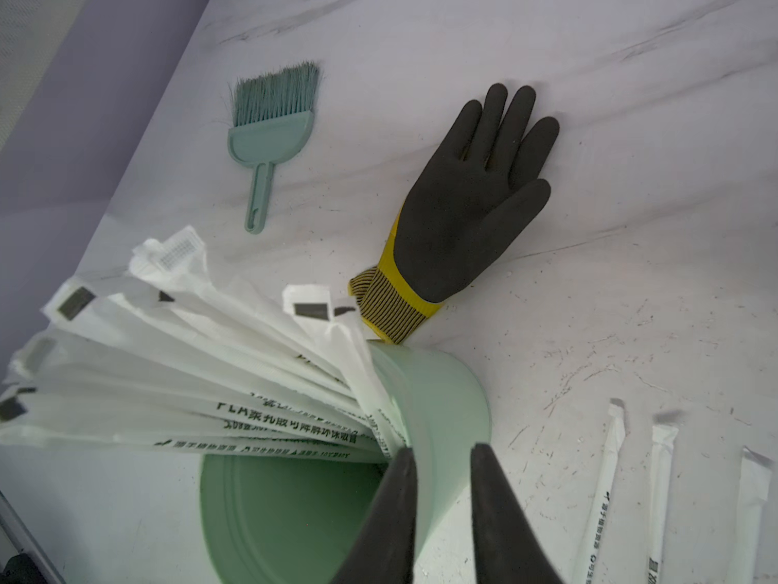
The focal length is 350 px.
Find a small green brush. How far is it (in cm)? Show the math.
Pixel: (272, 98)
Opposite edges: (256, 233), (277, 71)
Size in the image = sqrt((277 - 256)^2 + (233 - 71)^2) = 163 px
Actual size ≈ 19.3 cm
Distance = focal length * actual size / size in the image = 350 * 19.3 / 163 = 41.4 cm
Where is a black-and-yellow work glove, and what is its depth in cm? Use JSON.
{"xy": [478, 194], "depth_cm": 29.3}
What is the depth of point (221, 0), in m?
0.52
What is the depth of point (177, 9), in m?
0.52
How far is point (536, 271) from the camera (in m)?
0.28
